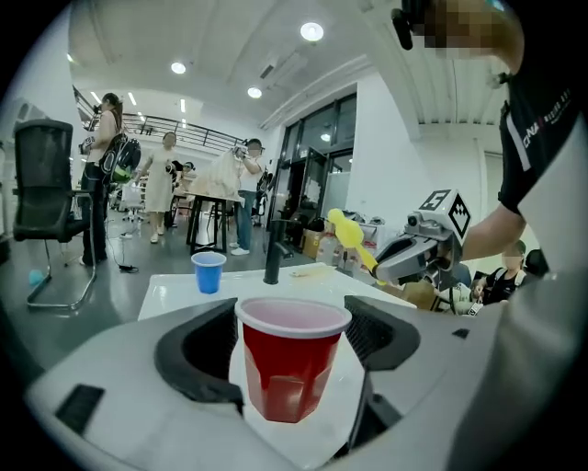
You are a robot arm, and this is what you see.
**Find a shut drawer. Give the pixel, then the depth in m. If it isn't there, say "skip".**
skip

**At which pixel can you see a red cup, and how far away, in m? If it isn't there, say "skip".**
<291, 358>, 0.05m

